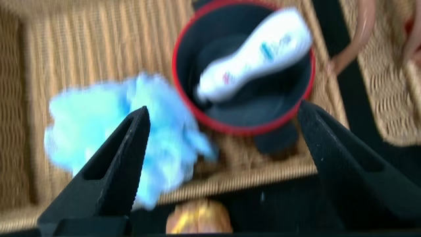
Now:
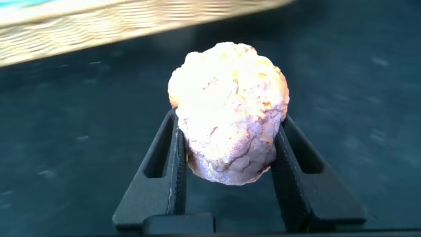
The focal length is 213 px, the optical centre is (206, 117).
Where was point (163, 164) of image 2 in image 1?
on the gripper
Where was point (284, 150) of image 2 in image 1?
on the gripper
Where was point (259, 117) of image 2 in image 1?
out of view
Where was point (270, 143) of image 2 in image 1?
out of view
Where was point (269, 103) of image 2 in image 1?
out of view
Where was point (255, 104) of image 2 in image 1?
out of view
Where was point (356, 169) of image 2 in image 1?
out of view
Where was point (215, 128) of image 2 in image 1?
out of view
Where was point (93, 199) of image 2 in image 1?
out of view
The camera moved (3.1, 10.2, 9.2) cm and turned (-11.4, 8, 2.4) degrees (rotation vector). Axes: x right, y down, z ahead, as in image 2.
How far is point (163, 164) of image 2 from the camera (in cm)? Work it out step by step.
In image 1: it moves with the camera, so can't triangulate
Depth by eye ≈ 9.1 cm
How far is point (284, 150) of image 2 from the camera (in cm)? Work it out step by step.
In image 1: it moves with the camera, so can't triangulate
Depth by eye ≈ 8.7 cm
